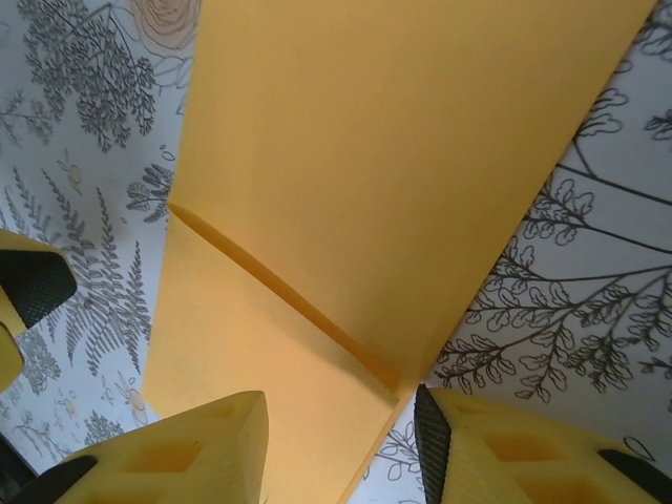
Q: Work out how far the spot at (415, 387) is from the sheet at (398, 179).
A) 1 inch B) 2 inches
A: B)
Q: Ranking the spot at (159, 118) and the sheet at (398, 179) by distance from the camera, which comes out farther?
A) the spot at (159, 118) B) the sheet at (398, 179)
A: A)
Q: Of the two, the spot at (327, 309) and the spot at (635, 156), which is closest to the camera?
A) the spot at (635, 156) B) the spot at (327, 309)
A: A)
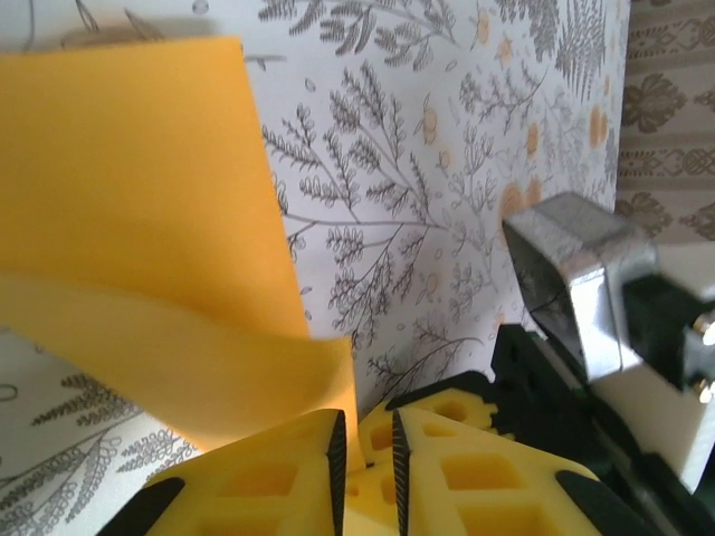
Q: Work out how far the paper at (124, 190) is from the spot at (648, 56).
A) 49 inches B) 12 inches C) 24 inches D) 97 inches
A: C)
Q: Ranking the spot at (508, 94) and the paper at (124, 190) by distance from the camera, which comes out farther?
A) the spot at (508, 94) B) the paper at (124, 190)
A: A)
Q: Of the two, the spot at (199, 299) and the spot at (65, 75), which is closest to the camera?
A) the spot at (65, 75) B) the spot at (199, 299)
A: A)
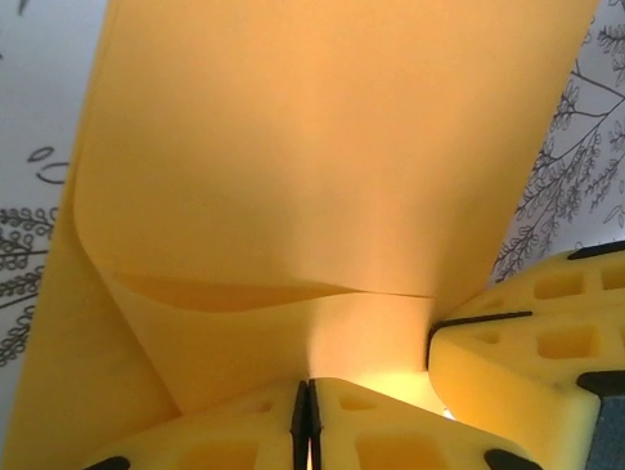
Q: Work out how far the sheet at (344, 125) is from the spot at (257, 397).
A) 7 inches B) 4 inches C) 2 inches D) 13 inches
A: C)
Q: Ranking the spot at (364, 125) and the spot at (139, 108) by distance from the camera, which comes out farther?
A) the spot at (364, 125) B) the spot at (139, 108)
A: A)
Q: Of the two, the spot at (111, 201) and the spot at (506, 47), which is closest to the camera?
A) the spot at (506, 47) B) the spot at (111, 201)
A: B)
